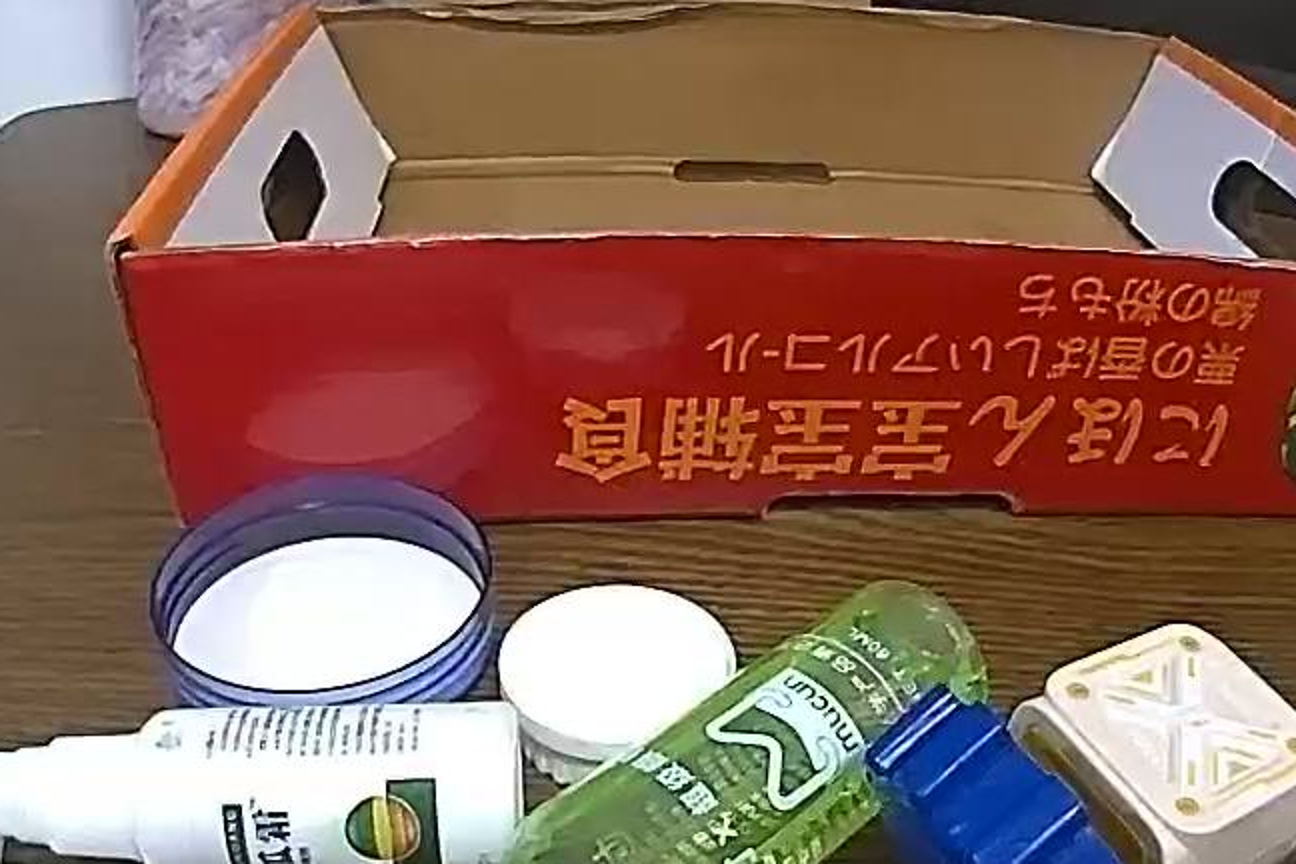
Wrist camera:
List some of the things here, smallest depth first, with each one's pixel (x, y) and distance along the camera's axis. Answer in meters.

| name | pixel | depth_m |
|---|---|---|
| white round lid | [591, 677] | 0.209 |
| purple jar lid | [337, 591] | 0.246 |
| blue plastic cap | [257, 523] | 0.252 |

